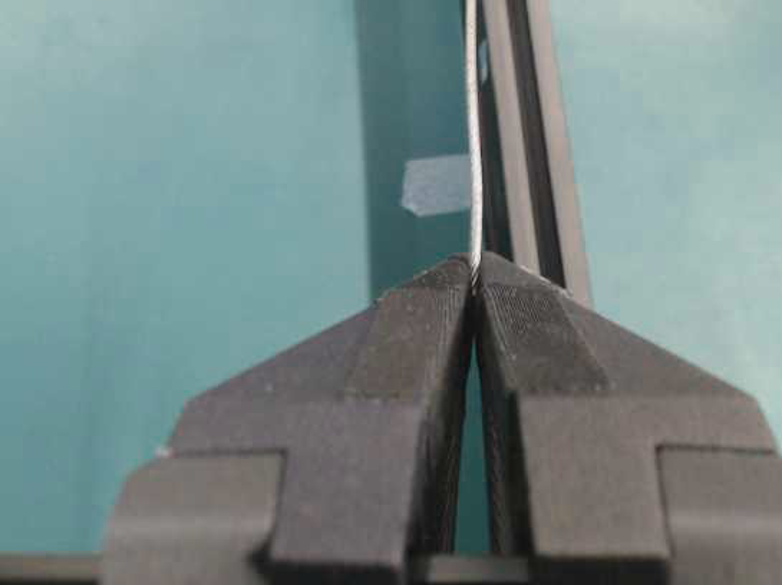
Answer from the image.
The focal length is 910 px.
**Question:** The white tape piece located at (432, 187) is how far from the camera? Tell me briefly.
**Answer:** The white tape piece located at (432, 187) is at a depth of 26 cm.

